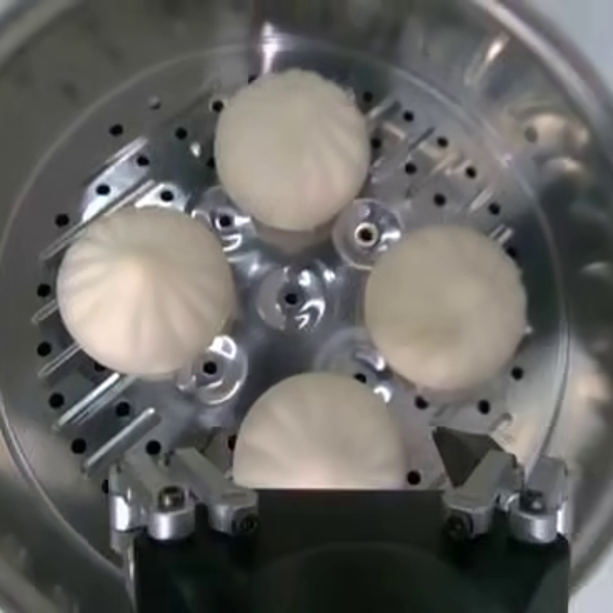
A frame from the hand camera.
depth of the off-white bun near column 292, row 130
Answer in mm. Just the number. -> 237
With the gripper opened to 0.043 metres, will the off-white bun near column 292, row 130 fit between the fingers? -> No
